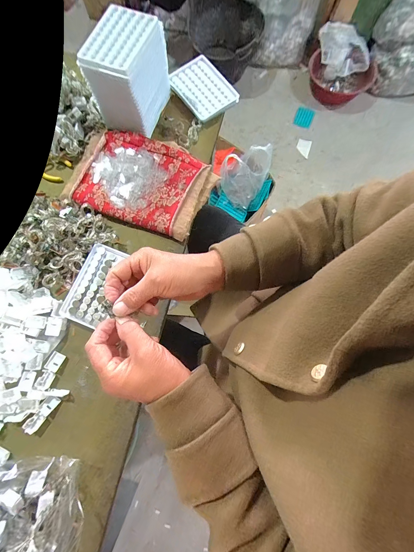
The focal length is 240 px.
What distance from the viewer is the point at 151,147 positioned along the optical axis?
43.8 centimetres

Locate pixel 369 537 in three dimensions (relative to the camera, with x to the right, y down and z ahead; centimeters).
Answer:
(9.1, 14.8, 12.8)

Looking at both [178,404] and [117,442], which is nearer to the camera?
[178,404]

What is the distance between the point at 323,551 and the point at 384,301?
0.151 metres

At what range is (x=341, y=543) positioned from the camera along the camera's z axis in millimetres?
131

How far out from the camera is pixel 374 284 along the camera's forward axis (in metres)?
0.181

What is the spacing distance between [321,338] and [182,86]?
54.0cm

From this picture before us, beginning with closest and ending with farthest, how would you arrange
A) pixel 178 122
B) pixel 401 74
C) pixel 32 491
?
pixel 32 491
pixel 178 122
pixel 401 74

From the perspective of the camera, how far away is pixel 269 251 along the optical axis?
0.923ft

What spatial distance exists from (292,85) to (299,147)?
401 mm

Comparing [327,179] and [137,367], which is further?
[327,179]

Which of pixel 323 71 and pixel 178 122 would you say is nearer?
pixel 178 122

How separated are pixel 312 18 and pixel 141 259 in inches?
67.35

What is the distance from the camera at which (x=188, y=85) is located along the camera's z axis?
0.497 m

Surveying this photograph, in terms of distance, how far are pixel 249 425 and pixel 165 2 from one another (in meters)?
1.770

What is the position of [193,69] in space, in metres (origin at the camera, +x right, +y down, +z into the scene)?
(-0.028, -0.411, 0.501)

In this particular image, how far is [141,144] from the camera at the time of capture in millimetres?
442

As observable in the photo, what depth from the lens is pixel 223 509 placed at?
0.200 meters

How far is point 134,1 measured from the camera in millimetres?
1268

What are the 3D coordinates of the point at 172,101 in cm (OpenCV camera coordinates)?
(-7.2, -35.0, 49.8)

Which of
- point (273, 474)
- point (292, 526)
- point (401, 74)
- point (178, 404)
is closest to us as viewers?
point (292, 526)

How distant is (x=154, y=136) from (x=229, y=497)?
566 millimetres

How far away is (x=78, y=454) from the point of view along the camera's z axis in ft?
1.012
